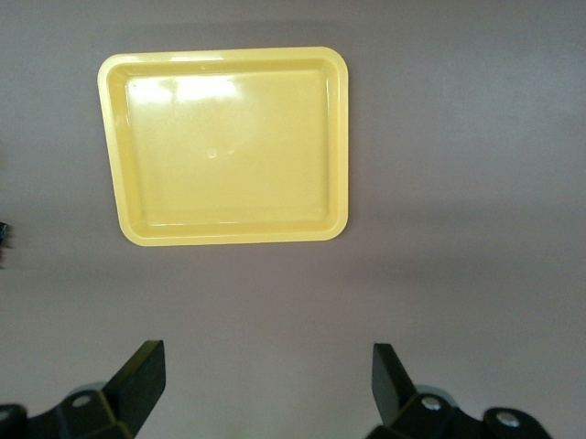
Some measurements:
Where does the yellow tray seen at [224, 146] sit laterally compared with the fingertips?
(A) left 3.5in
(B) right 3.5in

A

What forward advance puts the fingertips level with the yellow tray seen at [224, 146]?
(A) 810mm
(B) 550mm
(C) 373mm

C

